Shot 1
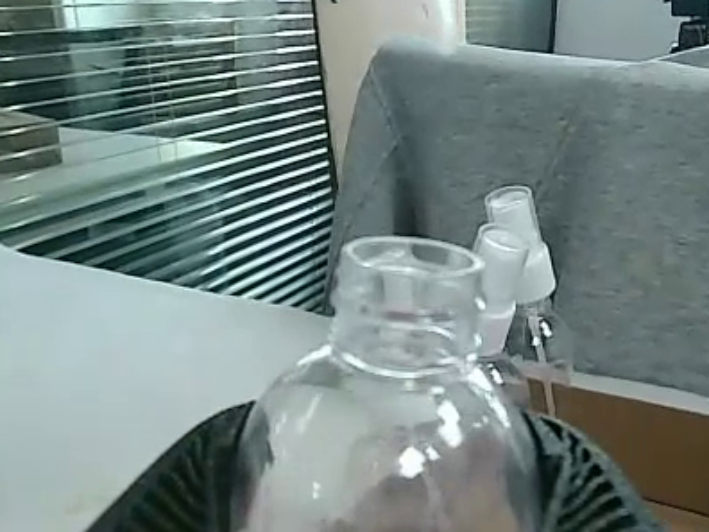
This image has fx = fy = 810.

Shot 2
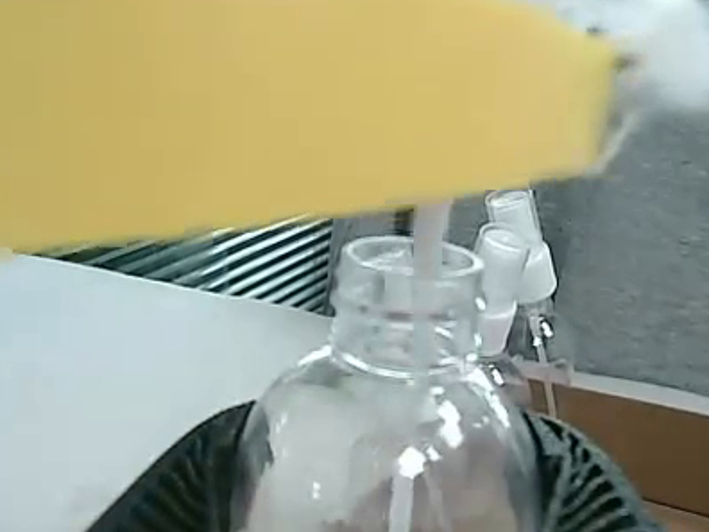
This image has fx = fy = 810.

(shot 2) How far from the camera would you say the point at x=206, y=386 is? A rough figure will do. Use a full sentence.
Along the camera's viewing axis, the point at x=206, y=386 is 0.47 m out.
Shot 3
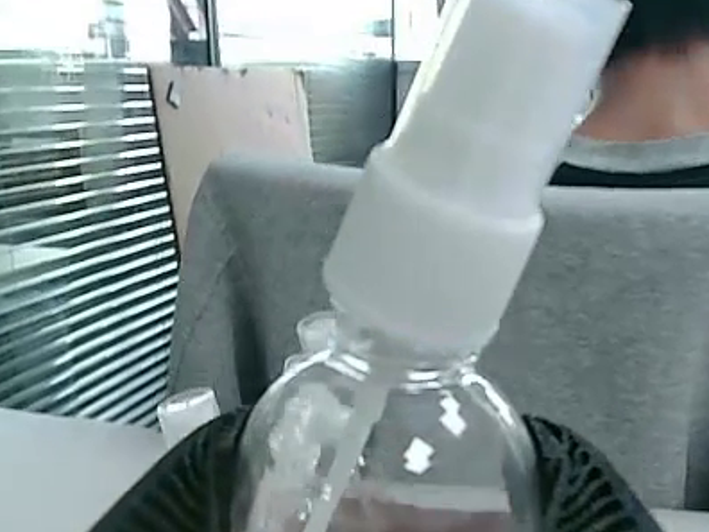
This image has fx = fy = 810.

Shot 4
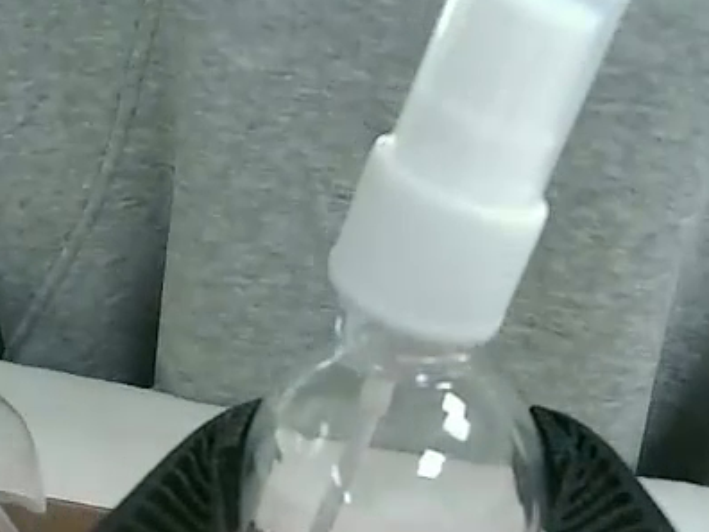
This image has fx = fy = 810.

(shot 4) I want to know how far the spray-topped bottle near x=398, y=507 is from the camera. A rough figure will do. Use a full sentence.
Relative to the camera, the spray-topped bottle near x=398, y=507 sits at a depth of 0.11 m.
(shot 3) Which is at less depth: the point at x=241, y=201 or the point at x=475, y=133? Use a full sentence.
Looking at the point at x=241, y=201 and the point at x=475, y=133, what sits nearer the lens is the point at x=475, y=133.
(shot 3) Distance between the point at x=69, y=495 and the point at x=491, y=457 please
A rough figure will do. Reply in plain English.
Straight-line distance, the point at x=69, y=495 to the point at x=491, y=457: 0.46 m.
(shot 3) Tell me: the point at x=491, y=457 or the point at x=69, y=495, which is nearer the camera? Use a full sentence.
The nearer to the camera, of the point at x=491, y=457 and the point at x=69, y=495, is the point at x=491, y=457.
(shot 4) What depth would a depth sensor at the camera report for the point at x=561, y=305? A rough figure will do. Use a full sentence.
Along the camera's viewing axis, the point at x=561, y=305 is 0.25 m out.
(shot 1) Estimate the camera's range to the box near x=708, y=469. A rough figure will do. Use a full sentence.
The box near x=708, y=469 sits 0.33 m from the camera.
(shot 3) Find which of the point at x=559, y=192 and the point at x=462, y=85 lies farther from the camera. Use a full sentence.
From the camera's viewpoint, the farther of the point at x=559, y=192 and the point at x=462, y=85 is the point at x=559, y=192.
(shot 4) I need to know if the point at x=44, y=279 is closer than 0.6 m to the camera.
yes
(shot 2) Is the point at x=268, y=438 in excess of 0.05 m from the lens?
yes
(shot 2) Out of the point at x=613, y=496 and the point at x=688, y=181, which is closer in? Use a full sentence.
Of the point at x=613, y=496 and the point at x=688, y=181, the camera is closer to the point at x=613, y=496.
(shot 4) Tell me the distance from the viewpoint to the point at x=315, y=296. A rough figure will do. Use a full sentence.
In camera coordinates, the point at x=315, y=296 has a depth of 0.28 m.
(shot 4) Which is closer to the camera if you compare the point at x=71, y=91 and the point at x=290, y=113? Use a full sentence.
Depth-wise, of the point at x=71, y=91 and the point at x=290, y=113, the nearer is the point at x=290, y=113.
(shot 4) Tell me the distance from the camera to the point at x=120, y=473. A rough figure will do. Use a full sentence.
The point at x=120, y=473 is at a depth of 0.28 m.
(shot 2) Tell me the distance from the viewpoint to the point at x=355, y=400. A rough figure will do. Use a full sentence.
The photo places the point at x=355, y=400 at a depth of 0.11 m.
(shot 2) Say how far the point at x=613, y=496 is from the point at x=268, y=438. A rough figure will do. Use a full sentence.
The Euclidean distance from the point at x=613, y=496 to the point at x=268, y=438 measures 0.05 m.
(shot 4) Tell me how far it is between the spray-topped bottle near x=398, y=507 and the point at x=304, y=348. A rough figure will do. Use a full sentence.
The spray-topped bottle near x=398, y=507 and the point at x=304, y=348 sit about 0.18 m from each other.
